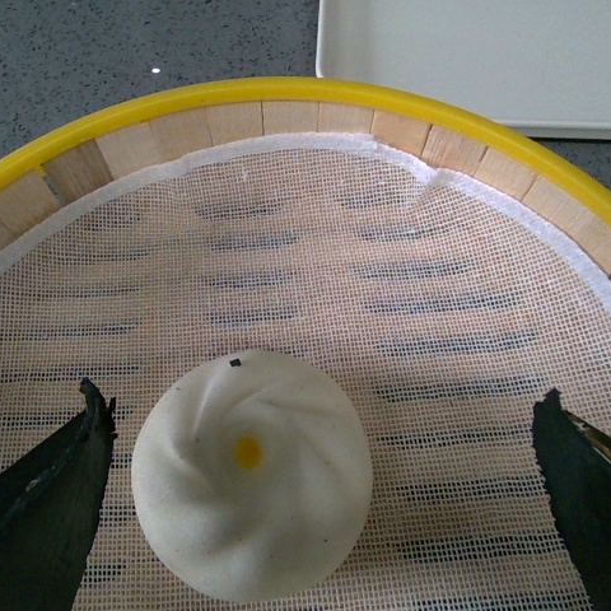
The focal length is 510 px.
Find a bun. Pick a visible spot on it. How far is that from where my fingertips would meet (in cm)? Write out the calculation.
Where the fingertips would meet: at (316, 421), depth ≈ 10.2 cm
Bun: at (320, 399), depth ≈ 11.6 cm
Forward = object depth - fingertip depth = 11.6 - 10.2 = 1.4 cm
Right of the fingertips ≈ 0.2 cm
Down from the fingertips ≈ -0.2 cm
Straight-line distance = sqrt(forward^2 + right^2 + down^2) = sqrt(1.4^2 + 0.2^2 + (-0.2)^2) = 1.4 cm
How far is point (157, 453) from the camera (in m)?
0.110
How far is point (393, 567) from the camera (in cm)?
12.3
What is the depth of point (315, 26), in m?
0.260
